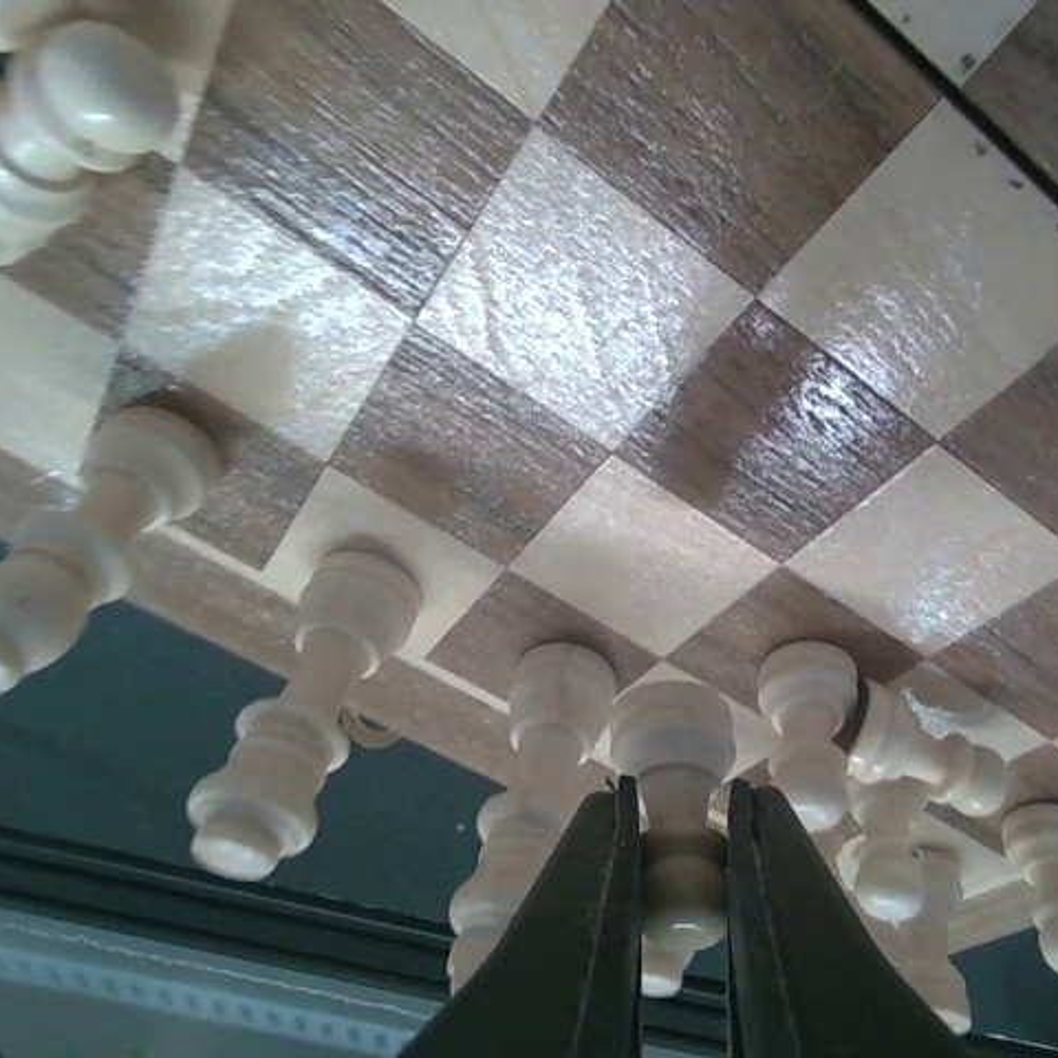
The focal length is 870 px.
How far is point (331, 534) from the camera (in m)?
0.14
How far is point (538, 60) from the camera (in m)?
0.09
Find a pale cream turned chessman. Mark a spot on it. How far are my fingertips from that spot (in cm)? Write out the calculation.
Where the fingertips would meet: at (681, 832), depth ≈ 9.6 cm
Pale cream turned chessman: at (148, 463), depth ≈ 11.7 cm
Ahead = object depth − fingertip depth = 11.7 − 9.6 = 2.1 cm
Right of the fingertips ≈ -7.2 cm
Down from the fingertips ≈ -4.3 cm
Distance = √(ahead² + right² + down²) = √(2.1² + (-7.2)² + (-4.3)²) = 8.6 cm
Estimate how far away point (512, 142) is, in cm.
9.1
